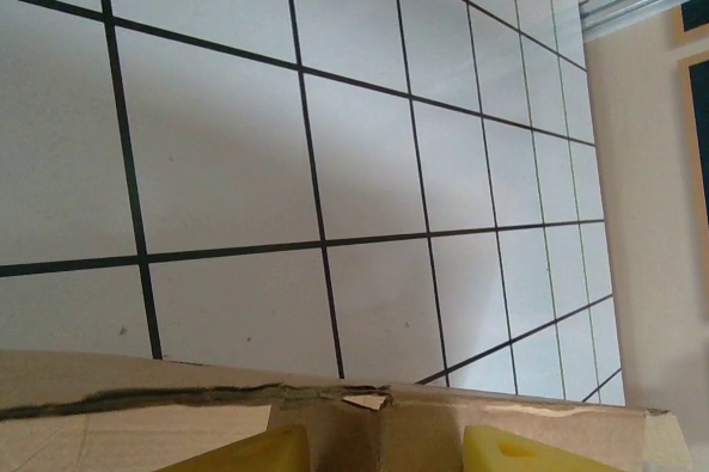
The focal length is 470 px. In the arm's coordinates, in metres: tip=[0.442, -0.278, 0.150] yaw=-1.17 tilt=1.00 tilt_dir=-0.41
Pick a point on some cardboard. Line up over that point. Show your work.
Cardboard: pixel (86, 422)
Spot straight below the gripper: (382, 447)
Gap right in the image ~ -0.012 m
Gap up in the image ~ -0.007 m, after correcting for the viewing angle (in raw pixels, the point is above the landing spot)
Image right, in the arm's axes = (cos(yaw), sin(yaw)) = (cos(-1.17), sin(-1.17)) = (0.390, -0.921)
Image up, in the arm's axes = (-sin(yaw), cos(yaw)) = (0.921, 0.390)
Move = gap right * image right + gap up * image up = -0.012 * (0.390, -0.921) + (-0.007) * (0.921, 0.390) = (-0.011, 0.008) m
New position = tip + move = (0.442, -0.278) + (-0.011, 0.008) = (0.431, -0.270) m
Length of the move = sqrt((-0.011)**2 + 0.008**2) = 0.014 m
Already lined up (within 0.02 m)? 0.014 < 0.02, so yes
